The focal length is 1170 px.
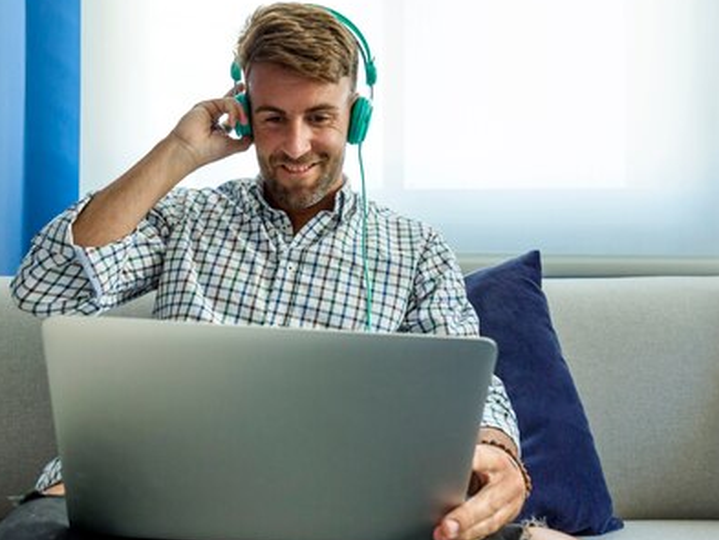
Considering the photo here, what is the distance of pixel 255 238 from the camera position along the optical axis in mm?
1642

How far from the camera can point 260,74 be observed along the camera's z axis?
63.9 inches

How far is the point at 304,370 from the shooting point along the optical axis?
92cm

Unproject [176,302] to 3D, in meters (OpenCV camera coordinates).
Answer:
(-0.25, 0.04, 1.57)

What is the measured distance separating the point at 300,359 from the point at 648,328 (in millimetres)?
1172

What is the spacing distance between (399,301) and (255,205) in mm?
248

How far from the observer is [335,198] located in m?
1.69

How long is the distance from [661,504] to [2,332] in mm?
1080

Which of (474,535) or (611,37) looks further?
(611,37)

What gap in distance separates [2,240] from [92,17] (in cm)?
52

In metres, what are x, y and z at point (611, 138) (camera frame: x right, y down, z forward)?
(0.52, -0.27, 2.42)

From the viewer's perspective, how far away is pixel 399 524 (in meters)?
1.02

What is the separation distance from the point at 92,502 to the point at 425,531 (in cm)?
29

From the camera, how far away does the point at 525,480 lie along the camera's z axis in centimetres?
131

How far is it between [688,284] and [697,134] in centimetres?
48

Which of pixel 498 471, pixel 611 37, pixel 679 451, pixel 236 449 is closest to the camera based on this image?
pixel 236 449

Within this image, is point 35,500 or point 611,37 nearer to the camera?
point 35,500

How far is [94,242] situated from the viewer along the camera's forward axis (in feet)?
4.93

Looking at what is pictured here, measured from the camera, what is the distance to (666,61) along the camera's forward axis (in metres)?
2.41

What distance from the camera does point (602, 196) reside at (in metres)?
2.42

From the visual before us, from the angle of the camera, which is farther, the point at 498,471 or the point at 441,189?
the point at 441,189

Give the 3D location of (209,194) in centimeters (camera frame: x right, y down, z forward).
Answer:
(-22, -11, 169)

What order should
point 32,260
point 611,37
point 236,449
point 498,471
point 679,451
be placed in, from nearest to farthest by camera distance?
point 236,449 < point 498,471 < point 32,260 < point 679,451 < point 611,37
